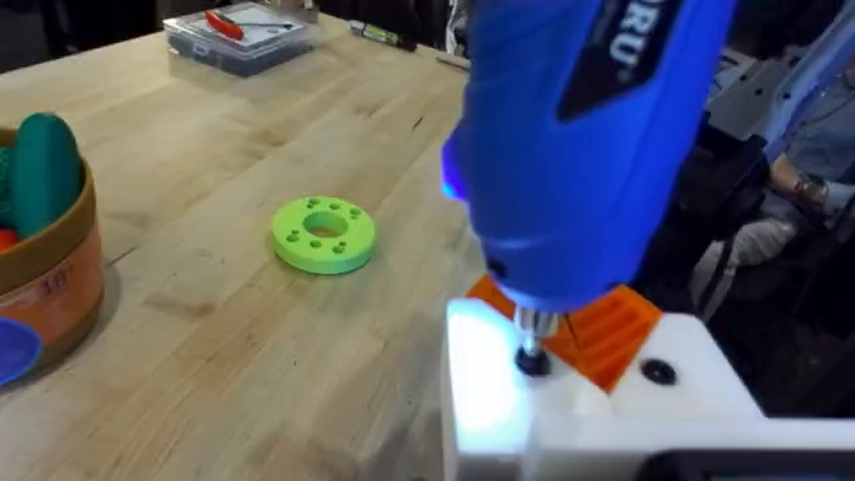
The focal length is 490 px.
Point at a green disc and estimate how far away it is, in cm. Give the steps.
Location: (325, 231)
Endpoints: (273, 235), (374, 235)
Span in the image = 374 - 273 = 101 px
Actual span ≈ 8.4 cm
Depth = focal length · actual span / span in the image = 490 · 8.4 / 101 = 40.8 cm
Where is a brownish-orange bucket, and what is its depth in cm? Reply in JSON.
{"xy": [51, 274], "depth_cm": 25.2}
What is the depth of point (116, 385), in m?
0.289
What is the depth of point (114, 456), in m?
0.258
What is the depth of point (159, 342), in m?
0.318
